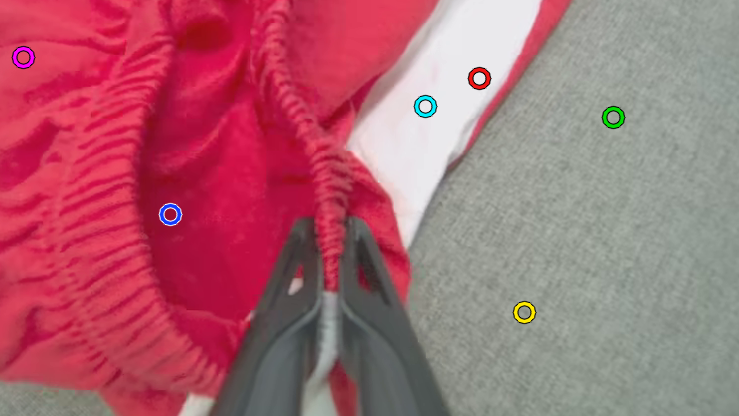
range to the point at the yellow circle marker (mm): 123
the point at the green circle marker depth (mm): 152
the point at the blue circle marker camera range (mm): 108
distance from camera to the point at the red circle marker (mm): 145
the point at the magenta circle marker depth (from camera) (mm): 100
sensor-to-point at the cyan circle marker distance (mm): 139
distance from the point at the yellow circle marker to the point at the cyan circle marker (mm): 61
